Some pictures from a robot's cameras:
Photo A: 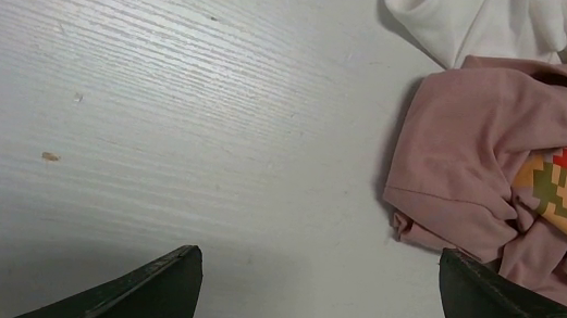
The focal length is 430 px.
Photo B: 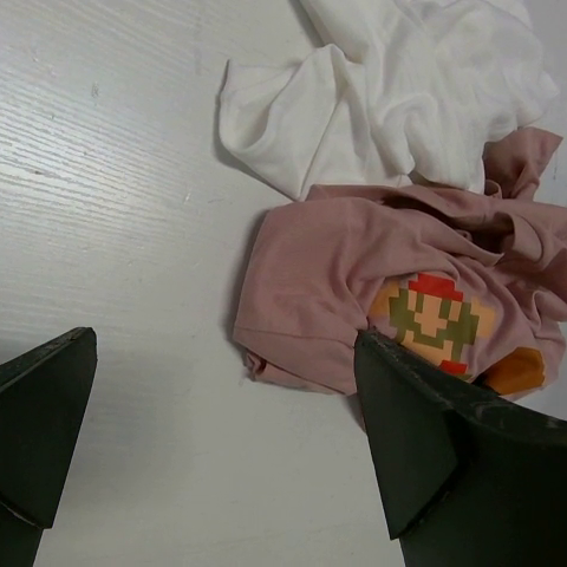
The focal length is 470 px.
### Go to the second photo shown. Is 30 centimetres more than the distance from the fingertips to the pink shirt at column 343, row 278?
yes

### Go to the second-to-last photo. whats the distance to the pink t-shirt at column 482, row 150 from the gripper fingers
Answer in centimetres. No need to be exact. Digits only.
18

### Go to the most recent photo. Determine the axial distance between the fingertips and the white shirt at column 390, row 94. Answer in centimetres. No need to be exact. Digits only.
22

